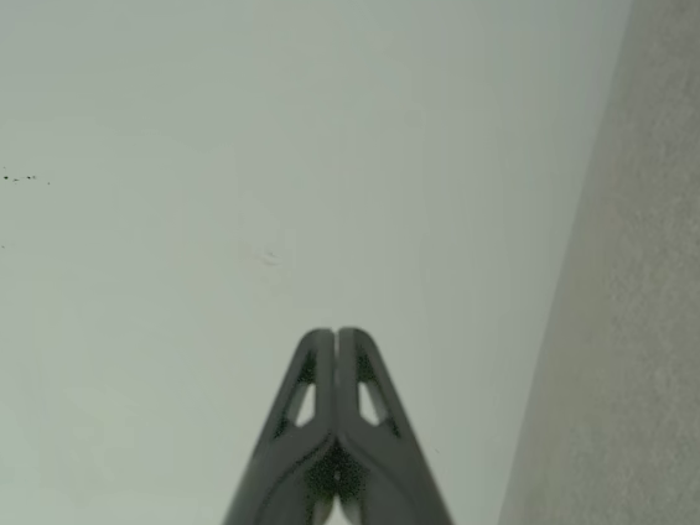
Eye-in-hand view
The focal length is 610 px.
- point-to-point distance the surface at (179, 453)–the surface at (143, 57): 0.495 m
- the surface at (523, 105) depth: 0.562 m
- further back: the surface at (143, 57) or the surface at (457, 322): The surface at (457, 322)
